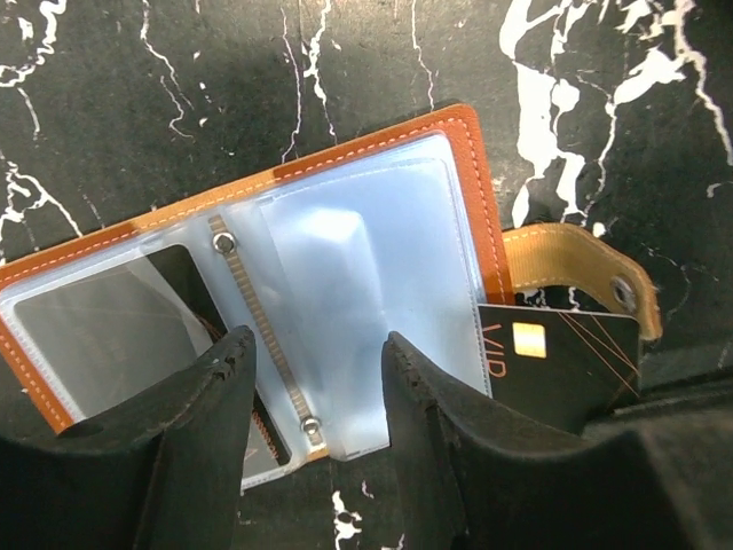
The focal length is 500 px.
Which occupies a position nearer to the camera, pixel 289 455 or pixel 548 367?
pixel 548 367

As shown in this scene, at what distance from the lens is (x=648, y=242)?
16.5 cm

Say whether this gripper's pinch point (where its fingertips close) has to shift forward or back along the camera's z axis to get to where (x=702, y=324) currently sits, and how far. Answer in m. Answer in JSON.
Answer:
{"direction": "forward", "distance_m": 0.032}

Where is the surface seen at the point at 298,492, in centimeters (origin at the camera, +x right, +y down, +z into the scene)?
(-2.7, 8.5, 19.1)

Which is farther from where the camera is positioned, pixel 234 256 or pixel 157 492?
pixel 234 256

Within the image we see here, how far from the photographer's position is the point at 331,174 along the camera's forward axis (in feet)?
0.455

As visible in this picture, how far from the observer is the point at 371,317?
0.155 m

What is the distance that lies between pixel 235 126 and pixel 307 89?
22 mm

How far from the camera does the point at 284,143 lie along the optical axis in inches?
5.44

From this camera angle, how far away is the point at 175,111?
0.131 meters

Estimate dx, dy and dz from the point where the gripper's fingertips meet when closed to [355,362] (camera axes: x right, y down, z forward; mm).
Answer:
(11, 9, 12)

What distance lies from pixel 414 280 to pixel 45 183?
111mm

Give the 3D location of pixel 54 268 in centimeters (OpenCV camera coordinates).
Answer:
(-9.3, -0.2, 14.0)

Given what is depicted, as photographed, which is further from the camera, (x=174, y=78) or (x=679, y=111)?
(x=679, y=111)

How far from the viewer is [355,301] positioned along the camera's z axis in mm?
152

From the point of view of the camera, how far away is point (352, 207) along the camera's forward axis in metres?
0.142

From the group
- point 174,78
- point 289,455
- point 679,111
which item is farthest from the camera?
point 289,455

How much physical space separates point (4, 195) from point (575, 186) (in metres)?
0.168

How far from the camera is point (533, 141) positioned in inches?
5.79

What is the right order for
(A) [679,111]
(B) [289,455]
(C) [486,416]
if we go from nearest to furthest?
(C) [486,416], (A) [679,111], (B) [289,455]

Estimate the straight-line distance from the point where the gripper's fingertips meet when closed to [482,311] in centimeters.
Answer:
5.0

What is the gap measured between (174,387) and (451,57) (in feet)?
0.356

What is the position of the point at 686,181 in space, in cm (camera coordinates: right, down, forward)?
(9.7, -2.8, 15.8)

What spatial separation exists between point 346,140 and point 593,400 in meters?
0.102

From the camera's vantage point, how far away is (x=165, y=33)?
4.86 inches

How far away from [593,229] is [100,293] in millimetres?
153

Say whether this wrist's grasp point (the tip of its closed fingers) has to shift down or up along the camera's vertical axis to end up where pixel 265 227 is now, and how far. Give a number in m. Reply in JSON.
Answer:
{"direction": "up", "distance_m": 0.033}
